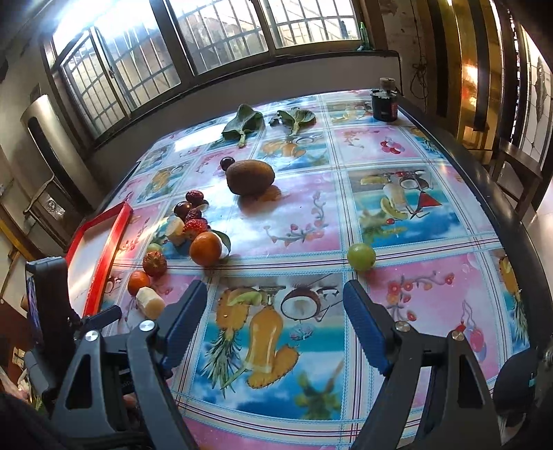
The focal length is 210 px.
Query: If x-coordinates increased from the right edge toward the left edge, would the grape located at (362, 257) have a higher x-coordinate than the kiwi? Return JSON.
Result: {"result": "no"}
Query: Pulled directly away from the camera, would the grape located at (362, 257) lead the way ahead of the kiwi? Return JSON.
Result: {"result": "no"}
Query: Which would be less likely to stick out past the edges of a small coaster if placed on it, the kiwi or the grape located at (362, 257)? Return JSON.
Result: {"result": "the grape"}
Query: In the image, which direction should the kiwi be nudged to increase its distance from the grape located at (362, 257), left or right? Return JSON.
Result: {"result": "left"}
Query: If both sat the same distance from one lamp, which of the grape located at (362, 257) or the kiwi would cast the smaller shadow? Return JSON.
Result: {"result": "the grape"}
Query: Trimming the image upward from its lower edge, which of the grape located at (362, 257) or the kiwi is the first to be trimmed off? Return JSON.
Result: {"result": "the grape"}
